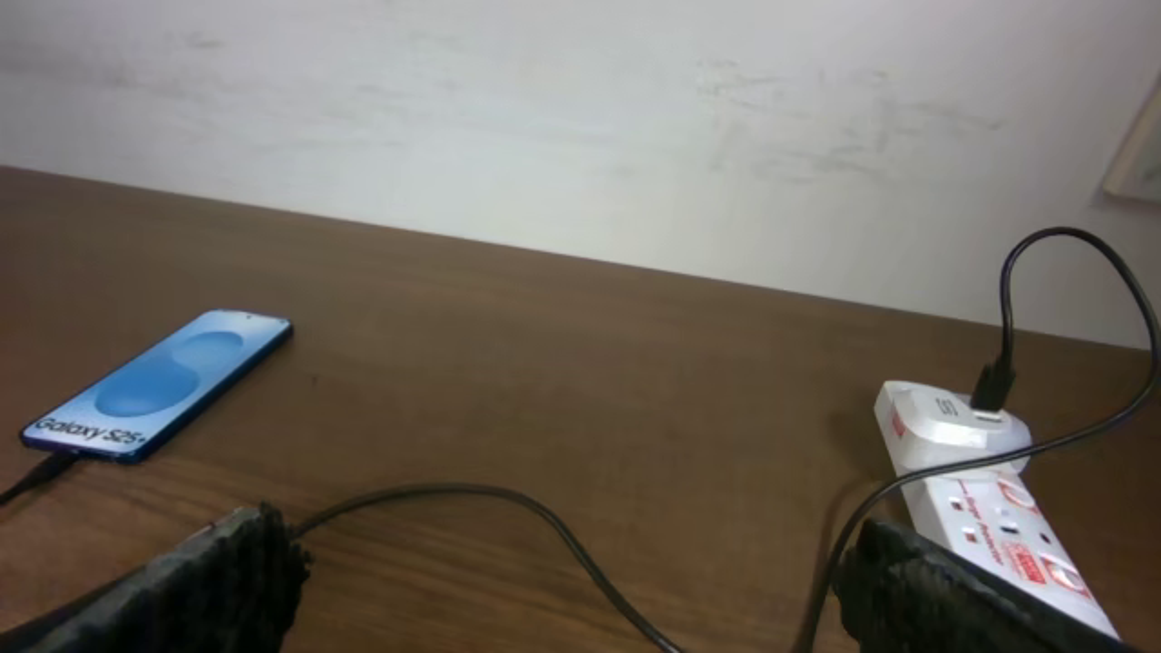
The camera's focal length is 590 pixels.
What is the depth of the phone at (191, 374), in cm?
37.7
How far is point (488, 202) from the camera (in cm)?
63.3
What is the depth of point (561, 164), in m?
0.597
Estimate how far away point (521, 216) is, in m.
0.634
